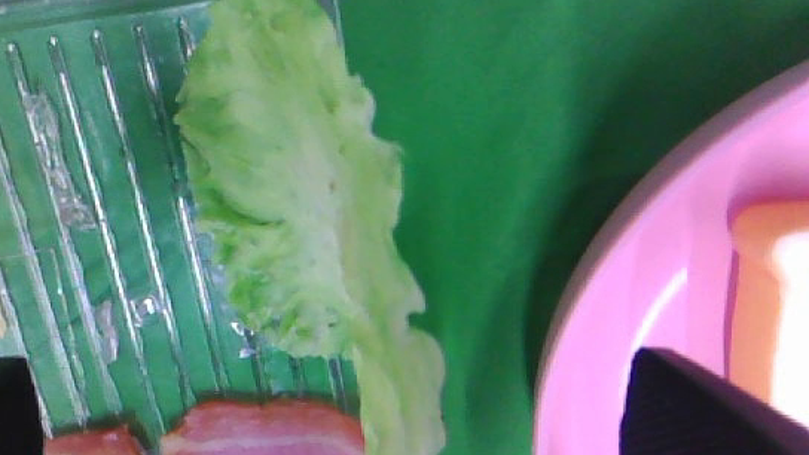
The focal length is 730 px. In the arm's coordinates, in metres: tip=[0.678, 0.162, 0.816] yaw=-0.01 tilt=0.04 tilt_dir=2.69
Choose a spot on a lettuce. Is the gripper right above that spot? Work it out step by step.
Lettuce: pixel (259, 191)
Where the gripper would land: (335, 231)
Error right in the image ~ -0.020 m
Error up in the image ~ 0.012 m
Image right, in the arm's axes = (cos(yaw), sin(yaw)) = (cos(-0.01), sin(-0.01)) = (1.000, -0.010)
Image up, in the arm's axes = (-sin(yaw), cos(yaw)) = (0.010, 1.000)
Move = error right * image right + error up * image up = -0.020 * (1.000, -0.010) + 0.012 * (0.010, 1.000) = (-0.020, 0.012) m
Goal = tip + move = (0.678, 0.162) + (-0.020, 0.012) = (0.658, 0.174) m
Length of the move = sqrt((-0.020)**2 + 0.012**2) = 0.023 m
Lined up (within 0.02 m)? 0.023 >= 0.02, so no
